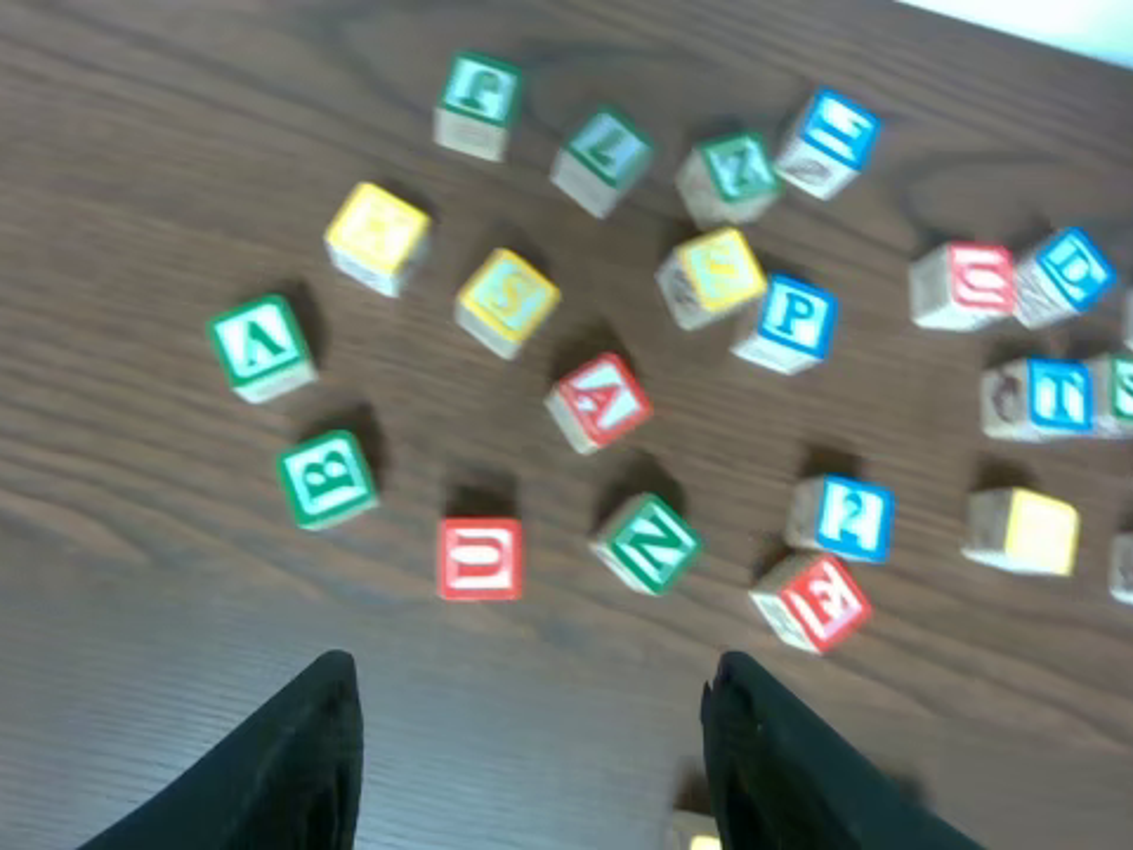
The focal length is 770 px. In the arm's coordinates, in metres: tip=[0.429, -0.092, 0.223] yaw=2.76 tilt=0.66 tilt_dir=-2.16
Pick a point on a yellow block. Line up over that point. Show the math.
Yellow block: at (718, 260)
Going straight down, the gripper lands at: (439, 609)
Gap right in the image ≈ 0.113 m
Gap up in the image ≈ 0.146 m
Image right, in the arm's axes = (cos(yaw), sin(yaw)) = (cos(2.76), sin(2.76)) = (-0.928, 0.372)
Image up, in the arm's axes = (-sin(yaw), cos(yaw)) = (-0.372, -0.928)
Move = gap right × image right + gap up × image up = 0.113 × (-0.928, 0.372) + 0.146 × (-0.372, -0.928) = (-0.159, -0.093) m
Goal = tip + move = (0.429, -0.092) + (-0.159, -0.093) = (0.270, -0.185) m
Distance to move = √((-0.159)² + (-0.093)²) = 0.184 m
Lined up before the move (within 0.02 m)? 0.184 ≥ 0.02, so no
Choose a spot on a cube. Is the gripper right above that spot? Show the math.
Cube: at (508, 296)
Going straight down, the gripper lands at: (439, 609)
Gap right in the image ≈ 0.023 m
Gap up in the image ≈ 0.125 m
Image right, in the arm's axes = (cos(yaw), sin(yaw)) = (cos(2.76), sin(2.76)) = (-0.928, 0.372)
Image up, in the arm's axes = (-sin(yaw), cos(yaw)) = (-0.372, -0.928)
Move = gap right × image right + gap up × image up = 0.023 × (-0.928, 0.372) + 0.125 × (-0.372, -0.928) = (-0.068, -0.107) m
Goal = tip + move = (0.429, -0.092) + (-0.068, -0.107) = (0.361, -0.199) m
Distance to move = √((-0.068)² + (-0.107)²) = 0.127 m
Lined up (within 0.02 m)? 0.127 ≥ 0.02, so no
